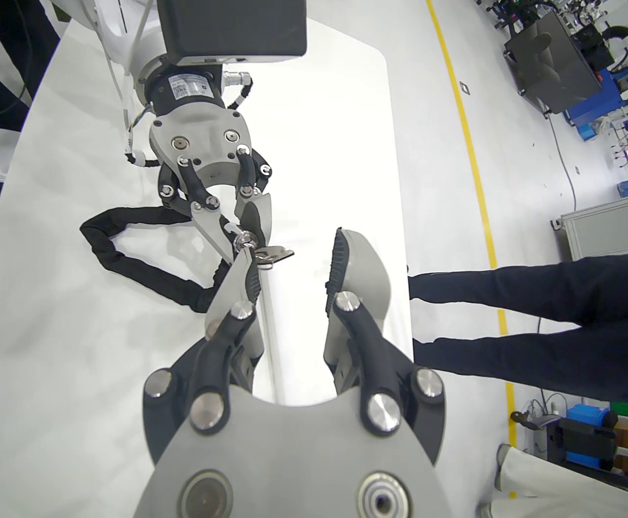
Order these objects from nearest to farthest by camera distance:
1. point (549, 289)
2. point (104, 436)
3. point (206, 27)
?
point (206, 27)
point (104, 436)
point (549, 289)

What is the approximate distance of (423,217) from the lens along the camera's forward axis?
1.376 m

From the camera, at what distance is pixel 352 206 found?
1.354 feet

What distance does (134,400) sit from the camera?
0.262 metres

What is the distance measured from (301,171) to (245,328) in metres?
0.351

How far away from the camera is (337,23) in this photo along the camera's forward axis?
1459 mm

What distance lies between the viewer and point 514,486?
1.179m

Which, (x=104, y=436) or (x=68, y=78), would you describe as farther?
(x=68, y=78)

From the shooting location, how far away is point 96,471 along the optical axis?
9.27 inches

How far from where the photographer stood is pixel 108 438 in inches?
9.70

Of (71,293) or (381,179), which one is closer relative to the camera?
(71,293)

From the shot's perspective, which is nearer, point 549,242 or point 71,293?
point 71,293

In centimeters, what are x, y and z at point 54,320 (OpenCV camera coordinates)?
(-27.7, 7.5, 25.0)

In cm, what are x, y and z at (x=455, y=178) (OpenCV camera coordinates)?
(107.5, -52.2, 157.2)

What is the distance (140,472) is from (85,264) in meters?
0.249

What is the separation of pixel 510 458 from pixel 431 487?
211.3 centimetres

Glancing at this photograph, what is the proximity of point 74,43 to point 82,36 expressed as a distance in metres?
0.019

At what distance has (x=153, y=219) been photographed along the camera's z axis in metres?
0.291

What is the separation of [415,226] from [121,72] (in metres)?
1.377

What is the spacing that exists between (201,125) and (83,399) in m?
0.315

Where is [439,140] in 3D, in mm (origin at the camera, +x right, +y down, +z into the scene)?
(977, -802, 1593)

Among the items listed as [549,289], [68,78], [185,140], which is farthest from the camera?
[549,289]

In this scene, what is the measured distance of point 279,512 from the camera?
42 mm
